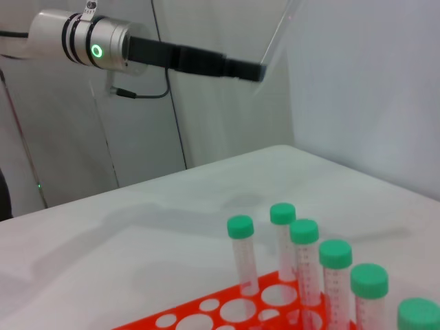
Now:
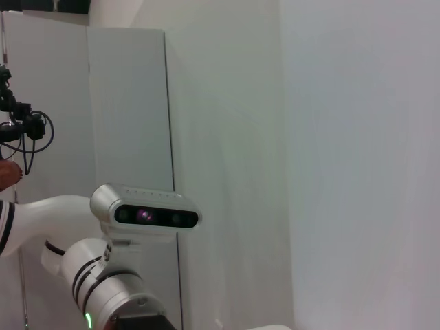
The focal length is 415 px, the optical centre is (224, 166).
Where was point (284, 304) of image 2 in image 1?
[283, 134]
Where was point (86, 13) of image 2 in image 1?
out of view
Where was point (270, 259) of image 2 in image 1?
[266, 95]
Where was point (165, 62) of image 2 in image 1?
out of view
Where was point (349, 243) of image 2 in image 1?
[348, 47]
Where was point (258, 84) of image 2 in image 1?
out of view
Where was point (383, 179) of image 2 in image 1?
out of view
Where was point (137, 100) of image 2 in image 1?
out of view
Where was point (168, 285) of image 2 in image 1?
[169, 141]
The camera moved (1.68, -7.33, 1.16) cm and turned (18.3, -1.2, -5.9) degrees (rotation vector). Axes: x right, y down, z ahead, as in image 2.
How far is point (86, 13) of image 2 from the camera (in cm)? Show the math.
Same point in image 1: out of view, so can't triangulate
Estimated depth ≈ 504.3 cm
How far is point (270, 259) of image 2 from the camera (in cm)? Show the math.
Same point in image 1: (266, 95)
Lens distortion: small
Without the rotation = (266, 95) rotated by (-18.3, 1.2, 5.9) degrees = (275, 234)
Shift in y = 234 - 259 = -25 px
Pixels from centre = 234 - 166 = 68 px
Depth = (focal length · move down - pixels from centre · move ahead) / shift = (415 · (-7.33) - 68 · 1.16) / (-25) = (-3041.95 - 78.88) / (-25) = -3120.83 / (-25) = 124.8 cm
